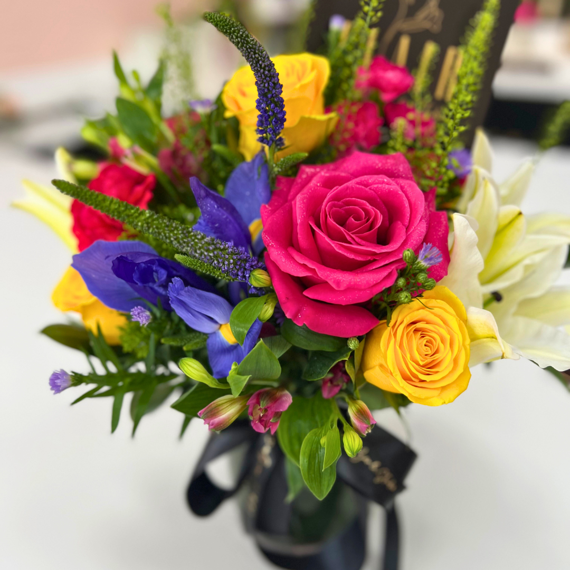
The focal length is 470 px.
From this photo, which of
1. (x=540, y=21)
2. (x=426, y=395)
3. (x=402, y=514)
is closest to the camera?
(x=426, y=395)

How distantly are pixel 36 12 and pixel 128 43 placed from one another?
414mm

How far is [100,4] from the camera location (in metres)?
2.47

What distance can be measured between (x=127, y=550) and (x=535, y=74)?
74.3 inches

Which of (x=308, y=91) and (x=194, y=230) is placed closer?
(x=194, y=230)

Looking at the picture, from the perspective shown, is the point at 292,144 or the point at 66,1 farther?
the point at 66,1

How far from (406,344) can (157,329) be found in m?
0.17

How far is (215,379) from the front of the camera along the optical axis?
31 cm

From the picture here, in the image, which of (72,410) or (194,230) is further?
(72,410)

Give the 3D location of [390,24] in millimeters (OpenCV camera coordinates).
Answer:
(103, -255, 459)

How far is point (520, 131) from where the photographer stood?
1.75 meters

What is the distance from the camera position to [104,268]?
32 cm

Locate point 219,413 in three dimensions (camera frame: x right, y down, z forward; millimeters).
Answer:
(-41, 80, 294)

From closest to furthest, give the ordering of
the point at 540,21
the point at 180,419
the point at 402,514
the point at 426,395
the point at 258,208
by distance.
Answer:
1. the point at 426,395
2. the point at 258,208
3. the point at 402,514
4. the point at 180,419
5. the point at 540,21

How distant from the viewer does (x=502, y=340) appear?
0.27m

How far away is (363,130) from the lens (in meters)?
0.38

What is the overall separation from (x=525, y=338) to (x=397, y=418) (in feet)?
0.79

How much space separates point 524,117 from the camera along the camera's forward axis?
1696 mm

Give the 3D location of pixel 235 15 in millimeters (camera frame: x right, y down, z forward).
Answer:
(-53, -288, 503)

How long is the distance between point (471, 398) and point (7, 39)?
2.40 metres

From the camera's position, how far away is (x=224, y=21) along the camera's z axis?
242 millimetres

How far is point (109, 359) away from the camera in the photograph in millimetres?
367

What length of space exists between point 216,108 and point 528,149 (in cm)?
114
